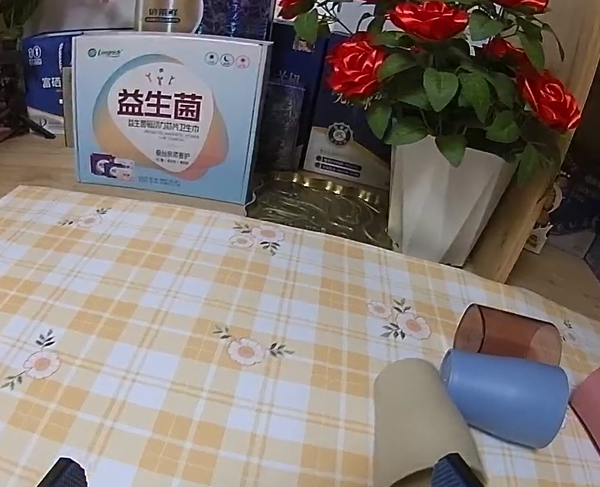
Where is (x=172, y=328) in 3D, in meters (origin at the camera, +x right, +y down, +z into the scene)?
(-0.109, 0.071, 0.350)

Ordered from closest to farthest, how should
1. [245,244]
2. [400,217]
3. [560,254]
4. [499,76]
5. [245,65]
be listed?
[499,76] → [245,244] → [245,65] → [400,217] → [560,254]

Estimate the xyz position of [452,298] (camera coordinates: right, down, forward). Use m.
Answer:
(0.183, 0.059, 0.486)

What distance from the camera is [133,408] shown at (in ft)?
0.892

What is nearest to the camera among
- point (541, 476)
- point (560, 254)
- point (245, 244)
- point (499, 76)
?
point (541, 476)

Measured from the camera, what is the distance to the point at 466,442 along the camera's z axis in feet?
0.747

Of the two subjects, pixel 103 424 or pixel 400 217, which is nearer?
pixel 103 424

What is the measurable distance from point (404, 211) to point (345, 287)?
17.0cm

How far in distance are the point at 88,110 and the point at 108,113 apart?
3.4 cm

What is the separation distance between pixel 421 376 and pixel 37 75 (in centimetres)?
87.7

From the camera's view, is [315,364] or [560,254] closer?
[315,364]

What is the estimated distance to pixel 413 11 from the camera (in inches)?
13.95

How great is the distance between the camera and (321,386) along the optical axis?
1.078 ft

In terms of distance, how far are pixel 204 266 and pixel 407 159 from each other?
28.1cm

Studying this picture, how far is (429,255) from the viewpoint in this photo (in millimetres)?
572

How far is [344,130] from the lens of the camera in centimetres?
74.4

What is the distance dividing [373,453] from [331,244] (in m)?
0.286

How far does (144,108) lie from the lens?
1.825 ft

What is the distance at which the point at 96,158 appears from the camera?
1.960 ft

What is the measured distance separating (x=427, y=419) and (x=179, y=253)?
12.12 inches

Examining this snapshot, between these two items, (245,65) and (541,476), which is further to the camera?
(245,65)

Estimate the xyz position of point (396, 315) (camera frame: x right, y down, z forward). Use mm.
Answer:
(101, 72, 432)

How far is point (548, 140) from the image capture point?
0.432 meters
